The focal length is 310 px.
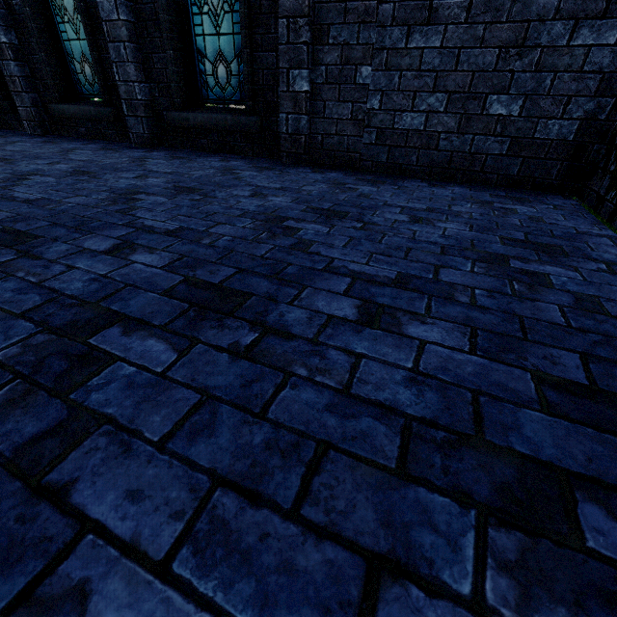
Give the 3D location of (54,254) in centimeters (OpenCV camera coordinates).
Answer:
(-139, -29, 169)

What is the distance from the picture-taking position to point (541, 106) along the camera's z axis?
10.6ft

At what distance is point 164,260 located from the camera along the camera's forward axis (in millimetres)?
1684

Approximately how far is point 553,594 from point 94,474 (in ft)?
3.20

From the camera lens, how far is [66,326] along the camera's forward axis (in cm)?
118

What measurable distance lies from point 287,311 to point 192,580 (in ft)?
2.95

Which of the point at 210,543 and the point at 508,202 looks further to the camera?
the point at 508,202

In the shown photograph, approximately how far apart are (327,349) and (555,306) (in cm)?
114

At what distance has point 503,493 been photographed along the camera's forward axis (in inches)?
28.4

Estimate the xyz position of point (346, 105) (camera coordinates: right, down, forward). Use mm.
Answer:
(488, -2603, 3957)

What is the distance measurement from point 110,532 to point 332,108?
4.65 metres

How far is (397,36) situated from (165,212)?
10.7 ft

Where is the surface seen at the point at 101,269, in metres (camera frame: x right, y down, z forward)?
(-1.05, -0.20, 1.57)

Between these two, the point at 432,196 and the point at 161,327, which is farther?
the point at 432,196

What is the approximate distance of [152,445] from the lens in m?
0.79

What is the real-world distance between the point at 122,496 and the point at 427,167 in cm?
438

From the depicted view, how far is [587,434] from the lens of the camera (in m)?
0.86

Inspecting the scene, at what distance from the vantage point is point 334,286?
1.51 metres

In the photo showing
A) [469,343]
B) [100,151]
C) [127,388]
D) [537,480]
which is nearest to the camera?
[537,480]

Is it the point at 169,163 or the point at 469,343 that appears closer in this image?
the point at 469,343

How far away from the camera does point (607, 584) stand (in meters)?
0.59

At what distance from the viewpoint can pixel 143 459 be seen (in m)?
0.76

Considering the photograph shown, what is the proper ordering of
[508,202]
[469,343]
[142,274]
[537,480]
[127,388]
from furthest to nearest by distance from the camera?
[508,202] > [142,274] > [469,343] > [127,388] > [537,480]
